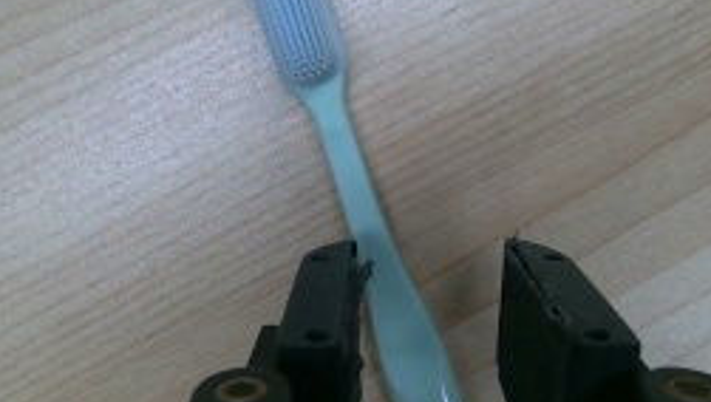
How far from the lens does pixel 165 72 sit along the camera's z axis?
11.5 centimetres

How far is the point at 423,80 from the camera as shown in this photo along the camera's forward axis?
0.12 meters

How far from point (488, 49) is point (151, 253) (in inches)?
2.91

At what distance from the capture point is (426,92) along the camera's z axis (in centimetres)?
11.5

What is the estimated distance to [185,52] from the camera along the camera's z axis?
114 mm

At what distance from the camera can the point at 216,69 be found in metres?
0.12

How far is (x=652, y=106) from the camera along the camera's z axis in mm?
115

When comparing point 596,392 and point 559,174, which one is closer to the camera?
point 596,392

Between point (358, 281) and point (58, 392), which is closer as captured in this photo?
point (358, 281)

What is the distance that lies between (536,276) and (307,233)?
48 millimetres

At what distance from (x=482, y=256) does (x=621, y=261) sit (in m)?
0.03

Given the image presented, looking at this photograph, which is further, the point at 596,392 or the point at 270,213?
the point at 270,213

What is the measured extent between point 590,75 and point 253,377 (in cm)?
8.3

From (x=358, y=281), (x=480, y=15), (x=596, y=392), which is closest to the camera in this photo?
(x=596, y=392)

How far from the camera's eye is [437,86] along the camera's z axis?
11.5 centimetres

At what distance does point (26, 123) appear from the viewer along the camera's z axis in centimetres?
11.6

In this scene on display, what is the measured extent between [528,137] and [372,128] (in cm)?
2.9

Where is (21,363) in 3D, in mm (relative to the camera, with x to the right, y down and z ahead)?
(-67, 33, 122)

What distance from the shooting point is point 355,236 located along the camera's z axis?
11.7 cm

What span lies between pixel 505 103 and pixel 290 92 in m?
0.04

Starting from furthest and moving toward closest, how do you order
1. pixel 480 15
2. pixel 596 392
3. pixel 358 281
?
pixel 480 15
pixel 358 281
pixel 596 392

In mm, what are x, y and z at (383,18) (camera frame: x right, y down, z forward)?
(5, -33, 114)

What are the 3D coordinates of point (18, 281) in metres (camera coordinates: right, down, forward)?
(-0.066, 0.016, 0.120)
